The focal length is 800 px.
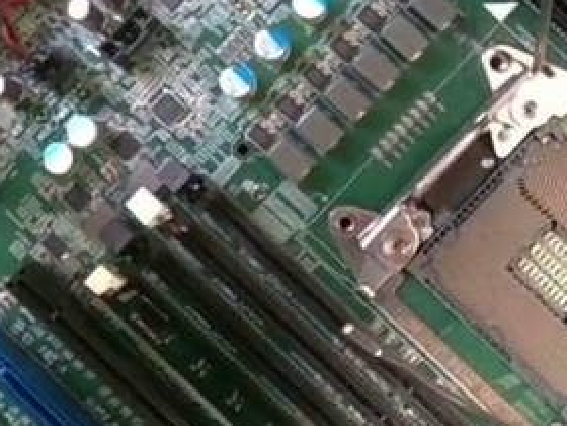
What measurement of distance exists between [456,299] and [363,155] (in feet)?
0.14

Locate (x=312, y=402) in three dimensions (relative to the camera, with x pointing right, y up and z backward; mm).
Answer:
(7, -49, -207)

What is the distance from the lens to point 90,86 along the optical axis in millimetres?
208

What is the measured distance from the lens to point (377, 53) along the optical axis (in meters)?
0.20

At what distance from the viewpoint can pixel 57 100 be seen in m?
0.21

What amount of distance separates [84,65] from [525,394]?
0.14m

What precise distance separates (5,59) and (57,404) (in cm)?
9.1

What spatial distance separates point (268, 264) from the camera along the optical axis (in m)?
0.20

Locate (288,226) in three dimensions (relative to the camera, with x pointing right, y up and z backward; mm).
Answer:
(1, -3, -209)

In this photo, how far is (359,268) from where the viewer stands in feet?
0.68

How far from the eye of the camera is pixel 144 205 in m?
0.19

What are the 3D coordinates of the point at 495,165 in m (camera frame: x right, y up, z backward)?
(0.054, 0.012, -0.205)

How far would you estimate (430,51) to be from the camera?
0.670ft

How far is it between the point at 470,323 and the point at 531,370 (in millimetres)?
19

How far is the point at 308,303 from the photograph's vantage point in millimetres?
204

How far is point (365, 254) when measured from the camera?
207mm

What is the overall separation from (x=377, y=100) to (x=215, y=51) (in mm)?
44

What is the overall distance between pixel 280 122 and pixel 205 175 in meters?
0.02
